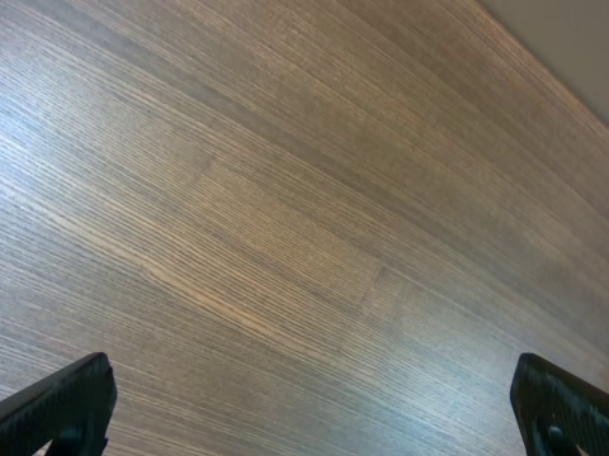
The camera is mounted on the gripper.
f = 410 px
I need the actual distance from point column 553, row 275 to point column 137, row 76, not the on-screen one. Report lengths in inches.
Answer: 16.8
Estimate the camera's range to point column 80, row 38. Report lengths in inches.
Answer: 11.2
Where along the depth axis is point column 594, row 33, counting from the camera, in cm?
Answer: 37.2
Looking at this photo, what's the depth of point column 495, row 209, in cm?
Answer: 39.6
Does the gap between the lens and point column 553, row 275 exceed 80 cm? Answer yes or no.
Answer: no
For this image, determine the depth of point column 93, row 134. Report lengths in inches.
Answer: 11.2
